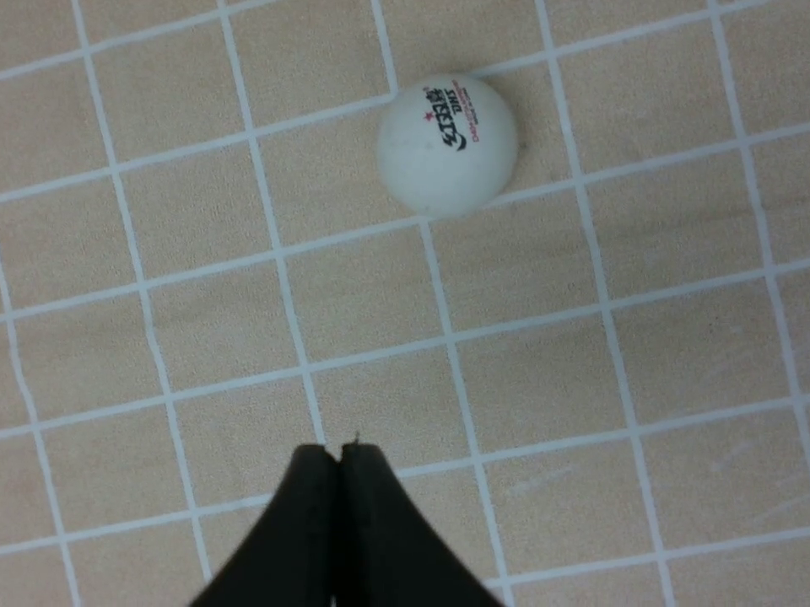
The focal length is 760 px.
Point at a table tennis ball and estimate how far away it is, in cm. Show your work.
Pixel: (447, 131)
Endpoints: (447, 74), (447, 217)
Apparent size = 217 - 74 = 143 px
Actual size ≈ 3.8 cm
Depth = focal length × actual size / apparent size = 760 × 3.8 / 143 = 20.2 cm
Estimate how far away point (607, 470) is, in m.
0.24
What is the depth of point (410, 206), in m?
0.22
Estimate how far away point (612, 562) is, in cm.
23.7
